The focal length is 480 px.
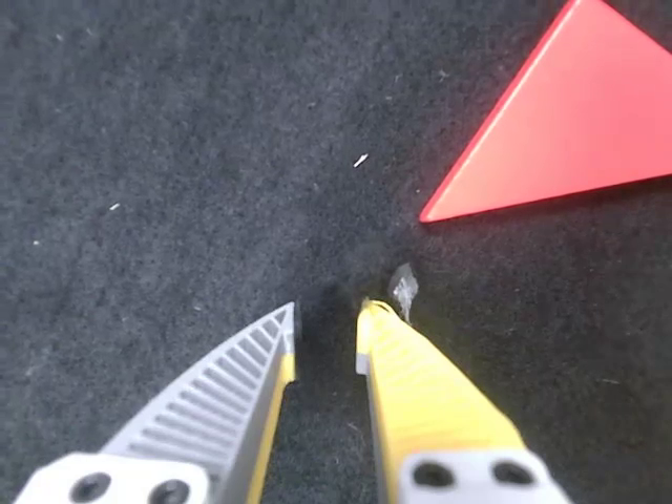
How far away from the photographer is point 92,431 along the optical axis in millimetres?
139

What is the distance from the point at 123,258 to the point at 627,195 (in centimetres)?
13.8

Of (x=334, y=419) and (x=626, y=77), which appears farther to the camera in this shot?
(x=334, y=419)

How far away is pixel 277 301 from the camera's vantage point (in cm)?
13.3

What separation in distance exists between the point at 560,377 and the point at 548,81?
81mm

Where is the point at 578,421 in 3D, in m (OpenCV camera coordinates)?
(0.073, 0.051, 0.139)

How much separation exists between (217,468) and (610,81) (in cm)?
12.1

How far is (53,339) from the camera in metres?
0.14

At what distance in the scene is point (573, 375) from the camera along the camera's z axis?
0.448 feet

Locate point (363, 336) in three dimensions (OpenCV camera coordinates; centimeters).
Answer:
(1.0, 2.2, 11.7)

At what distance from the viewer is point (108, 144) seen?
0.13 metres

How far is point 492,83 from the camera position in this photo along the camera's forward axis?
125 mm

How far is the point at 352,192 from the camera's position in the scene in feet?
0.42

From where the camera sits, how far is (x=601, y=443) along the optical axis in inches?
5.49

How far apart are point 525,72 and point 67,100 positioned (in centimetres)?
11.7

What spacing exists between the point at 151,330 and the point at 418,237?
7.9 cm

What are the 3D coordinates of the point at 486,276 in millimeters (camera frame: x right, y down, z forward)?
(45, 8, 132)

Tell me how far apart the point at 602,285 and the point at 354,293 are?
0.07 m

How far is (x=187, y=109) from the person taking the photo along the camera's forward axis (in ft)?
0.41

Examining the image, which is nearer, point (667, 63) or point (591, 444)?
point (667, 63)
